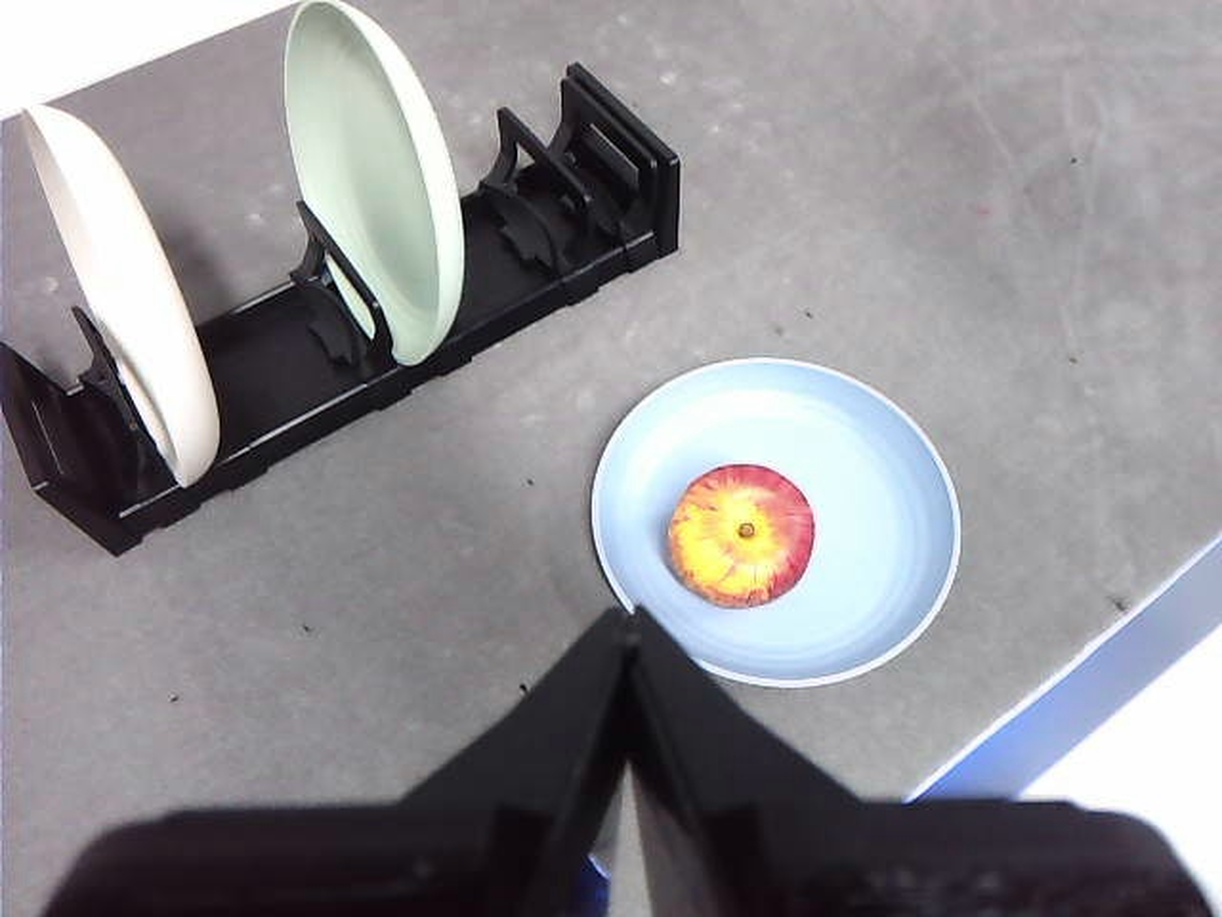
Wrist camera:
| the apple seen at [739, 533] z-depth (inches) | 17.8 |
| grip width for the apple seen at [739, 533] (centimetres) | 7.6 |
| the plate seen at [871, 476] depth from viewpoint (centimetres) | 49.9 |
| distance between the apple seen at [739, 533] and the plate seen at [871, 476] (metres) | 0.099 |
